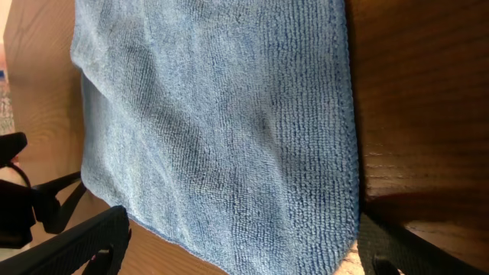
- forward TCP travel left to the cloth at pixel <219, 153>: 0.055 m
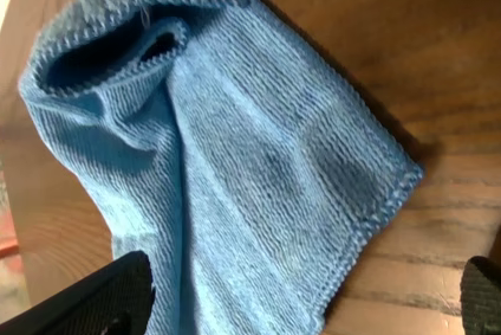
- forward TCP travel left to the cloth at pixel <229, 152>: 0.077 m
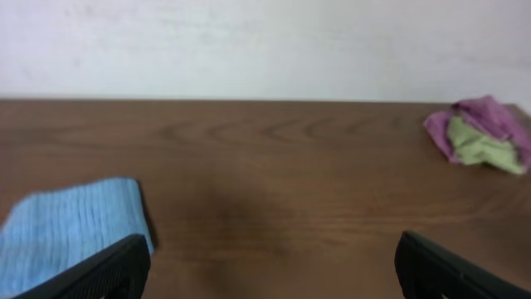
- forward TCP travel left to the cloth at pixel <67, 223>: 0.185 m
